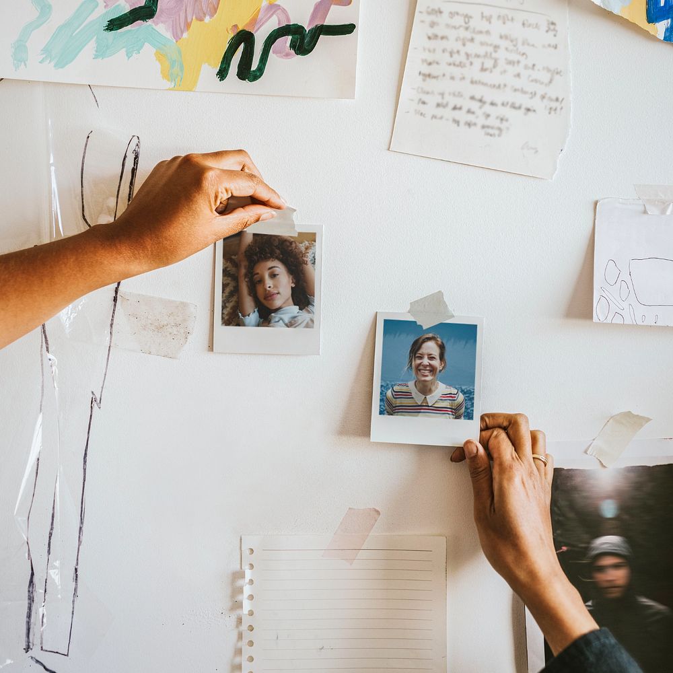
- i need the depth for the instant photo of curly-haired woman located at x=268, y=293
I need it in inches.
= 27.4
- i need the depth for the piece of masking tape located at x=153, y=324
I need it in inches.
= 27.4
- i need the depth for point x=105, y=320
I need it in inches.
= 27.4
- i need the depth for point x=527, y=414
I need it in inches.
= 28.0
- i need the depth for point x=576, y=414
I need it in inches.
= 28.0
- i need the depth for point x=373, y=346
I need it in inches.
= 27.7
